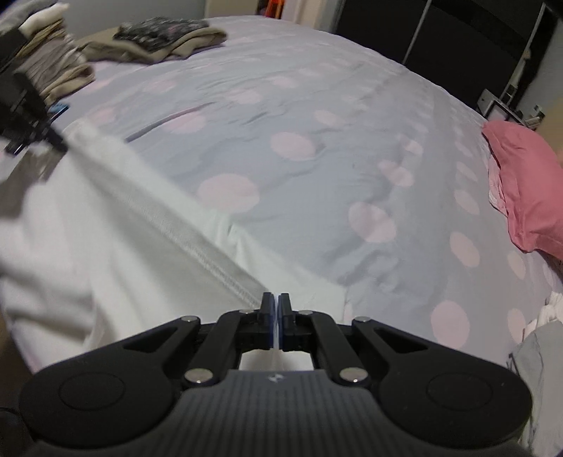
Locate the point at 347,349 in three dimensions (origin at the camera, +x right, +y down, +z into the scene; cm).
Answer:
(2.0, 3.2, 6.9)

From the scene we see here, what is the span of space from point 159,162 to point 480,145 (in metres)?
0.985

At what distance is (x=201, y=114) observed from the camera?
0.400 m

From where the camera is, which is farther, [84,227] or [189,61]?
[189,61]

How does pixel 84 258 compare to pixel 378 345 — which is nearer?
pixel 378 345

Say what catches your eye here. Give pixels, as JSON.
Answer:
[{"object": "pink pillow", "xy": [528, 190]}]

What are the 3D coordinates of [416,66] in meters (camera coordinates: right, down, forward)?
(1.192, -1.453, 1.682)

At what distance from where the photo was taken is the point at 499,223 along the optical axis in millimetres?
419

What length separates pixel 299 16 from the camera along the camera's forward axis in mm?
2651

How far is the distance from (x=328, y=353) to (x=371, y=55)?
1543mm

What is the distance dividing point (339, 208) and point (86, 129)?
0.364 metres

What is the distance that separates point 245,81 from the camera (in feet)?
1.704

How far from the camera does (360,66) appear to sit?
2.777 ft

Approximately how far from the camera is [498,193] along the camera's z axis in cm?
50.0

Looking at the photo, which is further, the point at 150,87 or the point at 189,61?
the point at 189,61

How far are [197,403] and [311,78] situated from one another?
739 mm

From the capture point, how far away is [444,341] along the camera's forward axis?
242 mm

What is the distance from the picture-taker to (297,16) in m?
2.631
